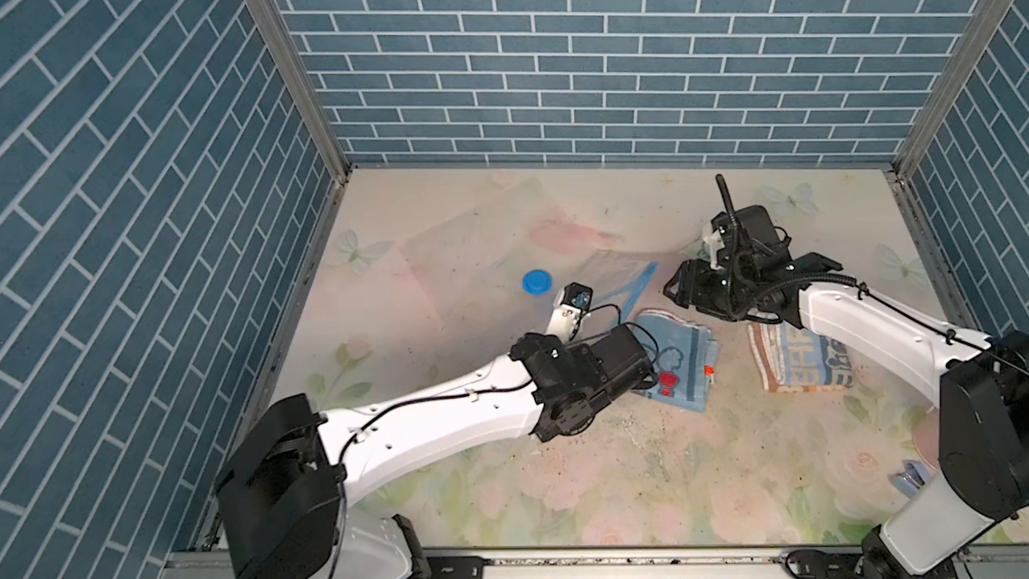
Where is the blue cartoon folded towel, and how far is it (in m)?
(684, 354), 0.946 m
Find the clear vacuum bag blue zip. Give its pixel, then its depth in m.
(492, 278), 1.067 m
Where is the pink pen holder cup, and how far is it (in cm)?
(914, 476), 83.0 cm
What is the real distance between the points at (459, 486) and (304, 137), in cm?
72.4
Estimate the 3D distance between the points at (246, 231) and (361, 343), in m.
0.256
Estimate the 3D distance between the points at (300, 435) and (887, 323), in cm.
51.7
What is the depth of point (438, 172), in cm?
123.4
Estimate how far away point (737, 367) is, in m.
0.955
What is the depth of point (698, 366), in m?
0.921
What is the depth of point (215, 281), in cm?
86.6
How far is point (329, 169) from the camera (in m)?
1.241
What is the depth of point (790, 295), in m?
0.643
